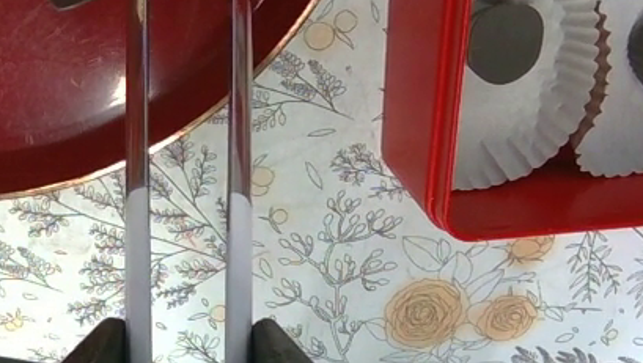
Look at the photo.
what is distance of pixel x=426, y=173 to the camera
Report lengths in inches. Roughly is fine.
10 inches
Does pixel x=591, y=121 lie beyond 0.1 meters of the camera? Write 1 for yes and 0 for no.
1
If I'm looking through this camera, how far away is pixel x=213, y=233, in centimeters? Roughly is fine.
29 centimeters
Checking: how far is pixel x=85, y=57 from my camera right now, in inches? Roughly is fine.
10 inches
